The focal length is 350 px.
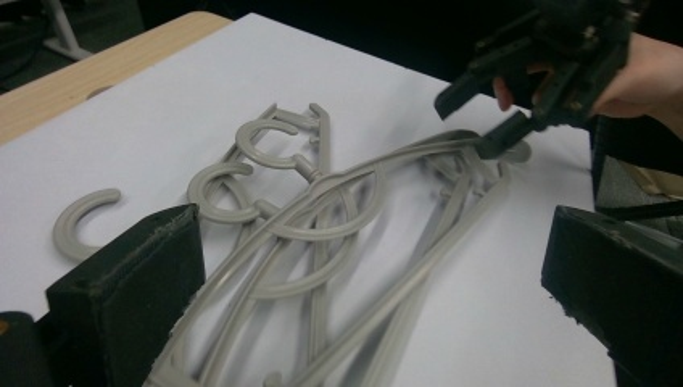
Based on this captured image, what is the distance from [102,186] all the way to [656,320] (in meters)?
0.335

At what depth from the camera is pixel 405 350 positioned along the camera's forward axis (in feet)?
0.760

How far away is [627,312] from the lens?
0.066m

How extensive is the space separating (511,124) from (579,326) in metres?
0.161

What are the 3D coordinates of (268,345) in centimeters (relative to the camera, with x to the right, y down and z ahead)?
(-4.6, 9.6, 22.1)

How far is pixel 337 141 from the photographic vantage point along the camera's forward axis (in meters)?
0.364

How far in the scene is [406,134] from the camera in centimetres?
38.8

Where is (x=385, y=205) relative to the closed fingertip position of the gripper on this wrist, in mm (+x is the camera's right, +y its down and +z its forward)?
(30, 3, 202)

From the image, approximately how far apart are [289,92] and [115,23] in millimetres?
1964

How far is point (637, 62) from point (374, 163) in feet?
0.703

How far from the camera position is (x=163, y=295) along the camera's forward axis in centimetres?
7.2

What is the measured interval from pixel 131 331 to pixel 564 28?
1.043ft

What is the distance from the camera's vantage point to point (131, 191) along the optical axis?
0.283 m

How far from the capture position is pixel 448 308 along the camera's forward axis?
0.257 metres

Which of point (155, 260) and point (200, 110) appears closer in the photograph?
point (155, 260)

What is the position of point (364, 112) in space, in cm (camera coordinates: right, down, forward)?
(2.7, -9.4, 40.4)

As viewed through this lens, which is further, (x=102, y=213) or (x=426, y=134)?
(x=426, y=134)

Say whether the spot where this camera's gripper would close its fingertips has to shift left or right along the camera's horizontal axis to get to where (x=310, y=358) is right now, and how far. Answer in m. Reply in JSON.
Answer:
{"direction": "left", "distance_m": 0.029}

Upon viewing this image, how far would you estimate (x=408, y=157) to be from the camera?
13.41 inches

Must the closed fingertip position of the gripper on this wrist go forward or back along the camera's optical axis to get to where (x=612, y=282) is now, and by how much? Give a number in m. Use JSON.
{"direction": "back", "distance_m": 0.045}

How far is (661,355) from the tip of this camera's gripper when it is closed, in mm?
73

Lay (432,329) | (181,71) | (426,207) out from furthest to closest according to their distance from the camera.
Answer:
(181,71) → (426,207) → (432,329)

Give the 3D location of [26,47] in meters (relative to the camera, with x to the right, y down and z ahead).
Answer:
(-1.425, -0.661, 1.573)

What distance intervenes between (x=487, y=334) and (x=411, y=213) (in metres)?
0.113

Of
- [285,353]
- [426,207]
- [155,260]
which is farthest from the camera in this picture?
[426,207]

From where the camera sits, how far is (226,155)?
0.316 m
